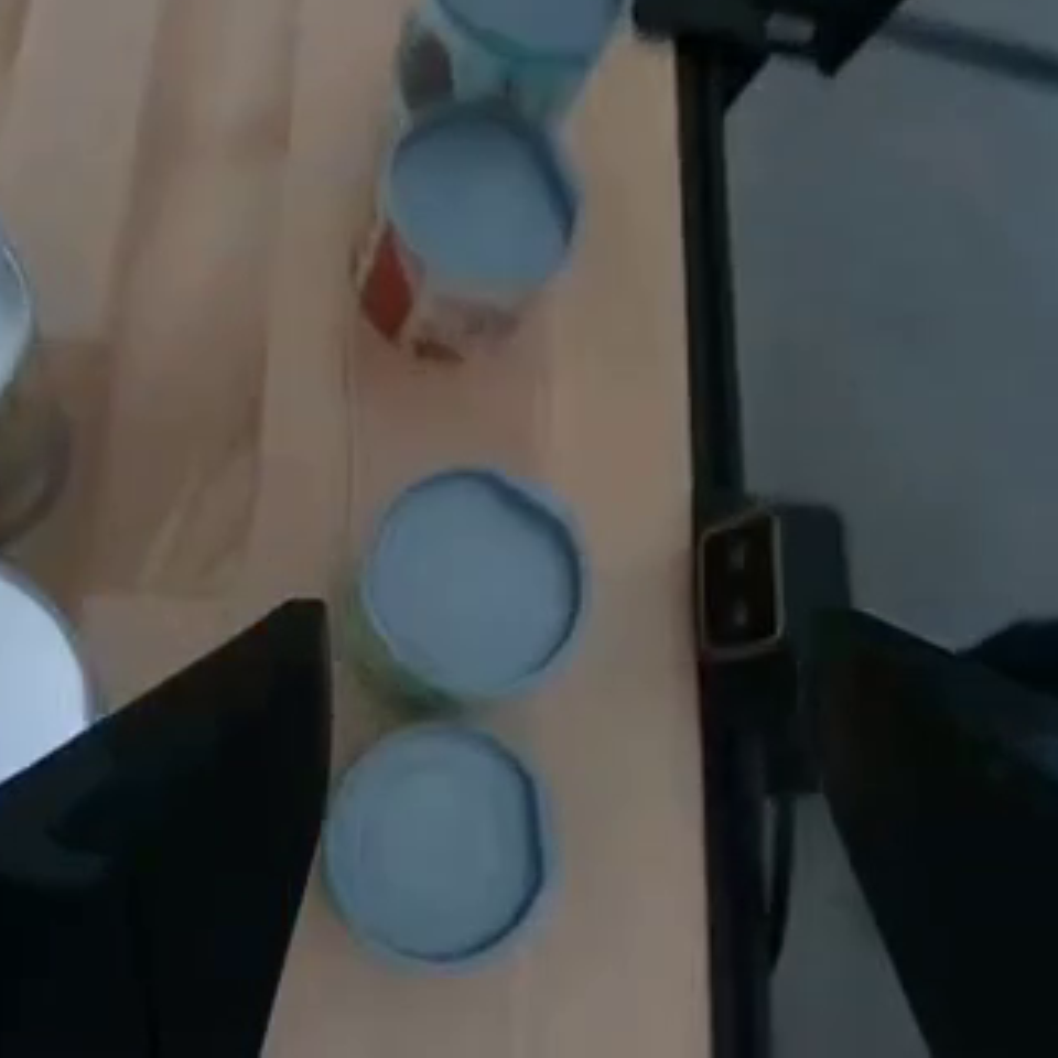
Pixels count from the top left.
the silver-topped can near (x=467, y=243) grip opening: 59mm
the silver-topped can near (x=467, y=243) distance from lens: 320mm
